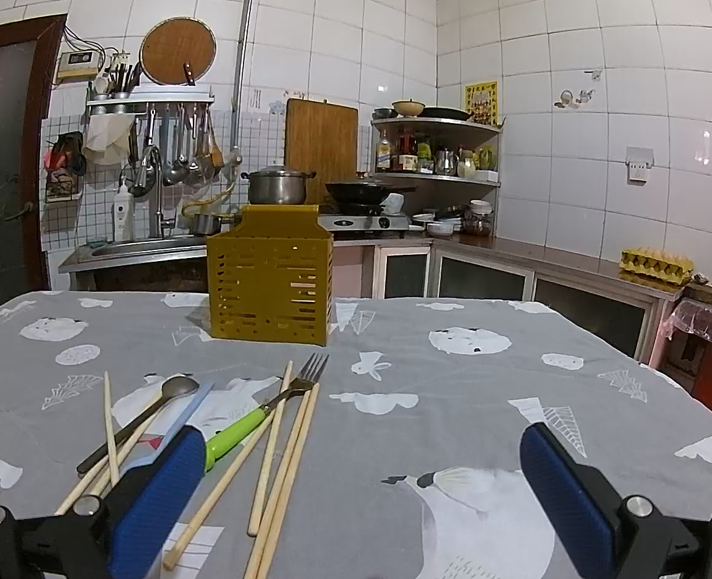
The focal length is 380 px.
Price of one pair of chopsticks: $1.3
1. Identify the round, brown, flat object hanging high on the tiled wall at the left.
A round cutting board
2. The metal spoon seen at <150, 409> and the surface at <520, 258>: which of them is farther from the lens?
the surface at <520, 258>
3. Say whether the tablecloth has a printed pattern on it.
Yes, it does
4. Please report the distance between the lens and the yellow slotted utensil holder seen at <271, 292>. Measure in cm.
45.1cm
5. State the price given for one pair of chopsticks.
One pair of chopsticks costs $1.3.
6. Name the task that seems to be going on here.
Sorting or putting away utensils
